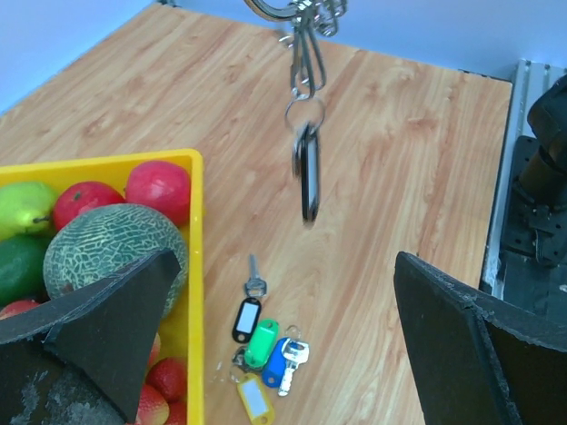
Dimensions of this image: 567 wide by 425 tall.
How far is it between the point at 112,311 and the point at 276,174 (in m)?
0.424

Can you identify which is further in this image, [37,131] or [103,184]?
[37,131]

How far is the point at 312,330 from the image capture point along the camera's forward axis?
0.389 meters

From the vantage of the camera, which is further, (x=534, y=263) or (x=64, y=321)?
(x=534, y=263)

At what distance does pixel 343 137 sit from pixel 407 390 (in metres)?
0.339

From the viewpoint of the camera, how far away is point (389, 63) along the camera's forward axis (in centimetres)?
67.2

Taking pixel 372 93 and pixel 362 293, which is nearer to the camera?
pixel 362 293

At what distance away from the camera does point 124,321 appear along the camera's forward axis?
106mm

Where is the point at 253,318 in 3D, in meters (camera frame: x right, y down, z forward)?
(-0.030, 0.106, 0.393)

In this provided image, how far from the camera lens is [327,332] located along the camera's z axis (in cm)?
38.7

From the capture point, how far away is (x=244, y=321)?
0.390 metres

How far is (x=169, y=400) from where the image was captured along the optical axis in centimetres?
32.0

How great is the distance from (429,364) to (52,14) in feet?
2.547

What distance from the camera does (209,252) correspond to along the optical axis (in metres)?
0.445

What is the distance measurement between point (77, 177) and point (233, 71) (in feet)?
1.073

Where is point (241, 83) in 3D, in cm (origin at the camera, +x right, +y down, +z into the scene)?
(-6.9, -21.0, 63.9)

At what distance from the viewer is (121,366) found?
0.105m

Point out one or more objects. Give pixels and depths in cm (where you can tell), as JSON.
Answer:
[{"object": "lime", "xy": [18, 206], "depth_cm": 39.0}, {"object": "green avocado", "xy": [4, 270], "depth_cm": 36.4}, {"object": "yellow plastic tray", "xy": [195, 220], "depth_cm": 39.3}, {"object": "thin silvery wire keyring", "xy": [270, 14]}]
